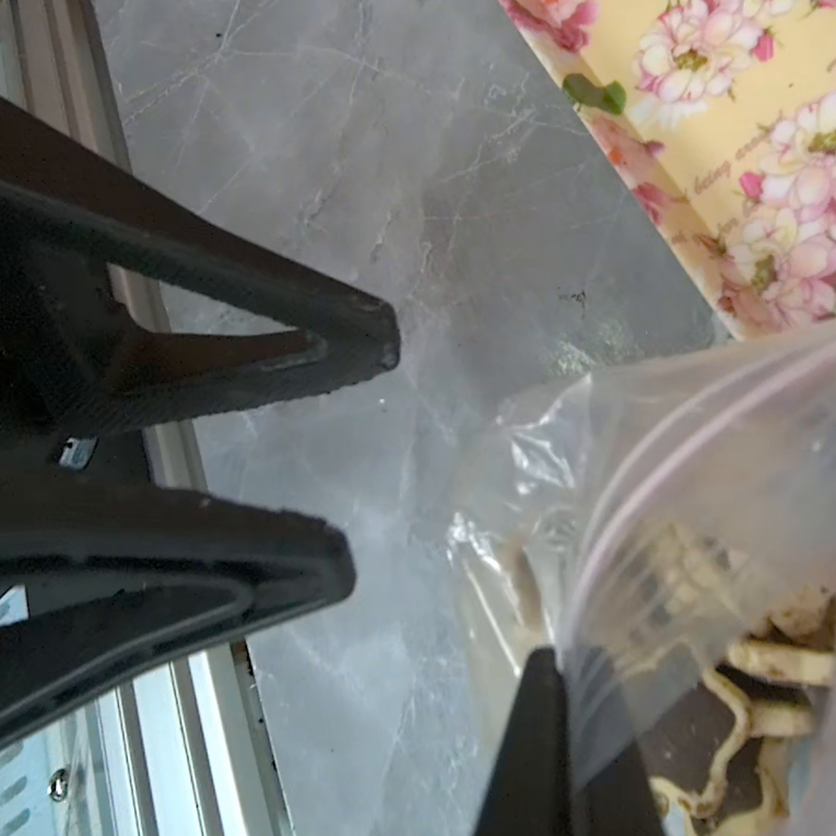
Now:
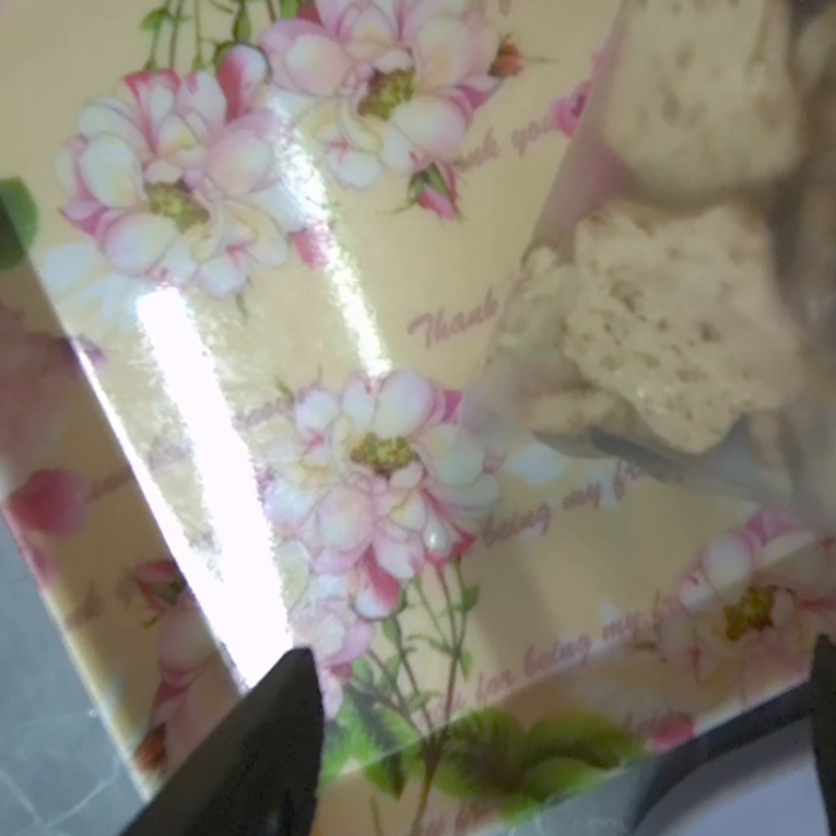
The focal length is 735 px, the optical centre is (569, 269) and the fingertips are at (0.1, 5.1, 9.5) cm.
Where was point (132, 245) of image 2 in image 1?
[671, 88]
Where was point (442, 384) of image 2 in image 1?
out of view
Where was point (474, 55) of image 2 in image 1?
out of view
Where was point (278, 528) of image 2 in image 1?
[773, 204]
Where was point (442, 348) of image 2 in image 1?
out of view
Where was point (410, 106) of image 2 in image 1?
out of view
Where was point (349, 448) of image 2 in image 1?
[806, 146]
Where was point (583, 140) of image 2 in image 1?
out of view
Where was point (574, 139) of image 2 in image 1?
out of view
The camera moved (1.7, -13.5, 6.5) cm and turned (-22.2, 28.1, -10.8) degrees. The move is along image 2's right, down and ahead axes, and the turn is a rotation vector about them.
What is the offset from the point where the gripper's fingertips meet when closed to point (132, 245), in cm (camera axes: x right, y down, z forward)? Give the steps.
In image 1: (671, 88)
Lens distortion: small
With the camera's turn undone = (671, 88) rotated by (22.2, -28.1, 10.8) degrees = (354, -297)
Parallax in y = -297 - 245 = -542 px
Pixels from centre = -297 - 269 = -566 px
Depth = (focal length × move down - pixels from centre × move ahead) / parallax = (735 × (-13.5) - (-566) × 6.5) / (-542) = (-9922.5 - (-3679)) / (-542) = -6243.5 / (-542) = 11.5 cm
Right of the camera = (x - centre x) × depth / focal length = (132 - 569) × 11.5 / 735 = -6.8 cm
Down from the camera = (y - centre y) × depth / focal length = (245 - 269) × 11.5 / 735 = -0.4 cm
Offset = (right, down, depth) - fingertips = (-6.8, -0.4, 11.5) - (0.1, 5.1, 9.5) = (-6.9, -5.5, 2.0) cm
Between the fingers? no
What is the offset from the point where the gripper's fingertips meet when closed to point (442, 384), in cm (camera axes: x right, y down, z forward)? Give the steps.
In image 1: out of view, so can't triangulate
Depth ≈ 12.4 cm
Right of the camera = (x - centre x) × depth / focal length = (442 - 569) × 12.4 / 735 = -2.1 cm
Down from the camera = (y - centre y) × depth / focal length = (384 - 269) × 12.4 / 735 = 1.9 cm
Offset = (right, down, depth) - fingertips = (-2.1, 1.9, 12.4) - (0.1, 5.1, 9.5) = (-2.2, -3.2, 2.9) cm
Between the fingers? no
